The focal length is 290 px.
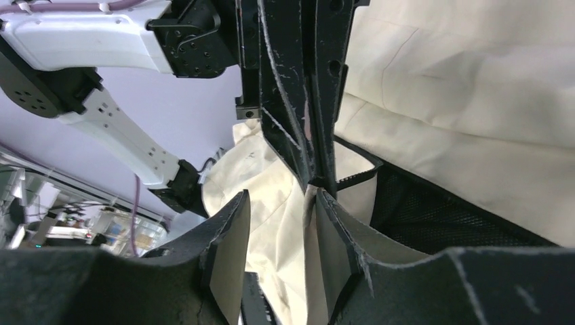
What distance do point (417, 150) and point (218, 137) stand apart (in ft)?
2.277

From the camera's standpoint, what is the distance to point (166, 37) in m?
0.262

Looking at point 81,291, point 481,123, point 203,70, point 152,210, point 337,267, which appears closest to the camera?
point 81,291

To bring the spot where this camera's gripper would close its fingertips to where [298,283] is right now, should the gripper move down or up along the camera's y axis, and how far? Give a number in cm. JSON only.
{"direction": "down", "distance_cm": 8.4}

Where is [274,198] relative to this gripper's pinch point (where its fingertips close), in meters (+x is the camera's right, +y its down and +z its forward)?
(-0.013, 0.030, 0.251)

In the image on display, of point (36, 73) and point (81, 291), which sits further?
point (36, 73)

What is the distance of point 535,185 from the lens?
0.626 feet

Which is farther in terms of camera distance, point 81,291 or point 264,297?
point 264,297

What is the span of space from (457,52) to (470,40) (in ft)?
0.096

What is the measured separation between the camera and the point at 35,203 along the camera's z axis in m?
0.767

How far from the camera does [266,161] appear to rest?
1.400 ft

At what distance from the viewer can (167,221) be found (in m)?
0.890

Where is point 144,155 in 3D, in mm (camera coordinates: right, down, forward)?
(-232, -13, 480)

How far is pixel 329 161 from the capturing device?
0.537 ft

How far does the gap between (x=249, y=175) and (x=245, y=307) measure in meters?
0.189

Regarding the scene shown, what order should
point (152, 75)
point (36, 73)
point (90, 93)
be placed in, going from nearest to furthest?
point (36, 73) < point (90, 93) < point (152, 75)

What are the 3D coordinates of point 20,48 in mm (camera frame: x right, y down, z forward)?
(-281, -122, 308)

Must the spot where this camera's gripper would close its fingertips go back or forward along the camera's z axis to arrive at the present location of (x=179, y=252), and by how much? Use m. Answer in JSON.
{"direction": "back", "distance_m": 0.076}

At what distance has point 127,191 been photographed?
85.9 centimetres

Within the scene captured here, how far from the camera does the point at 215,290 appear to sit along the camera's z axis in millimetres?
73

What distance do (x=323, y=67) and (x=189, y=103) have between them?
0.729 m

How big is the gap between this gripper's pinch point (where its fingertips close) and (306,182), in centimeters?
2.5

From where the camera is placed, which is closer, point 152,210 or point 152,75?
point 152,75

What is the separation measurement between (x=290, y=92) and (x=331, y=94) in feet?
0.078

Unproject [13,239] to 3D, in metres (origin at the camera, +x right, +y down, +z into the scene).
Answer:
(-0.692, 0.193, 0.739)

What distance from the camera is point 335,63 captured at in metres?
0.164

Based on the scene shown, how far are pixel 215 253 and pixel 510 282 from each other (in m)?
0.061
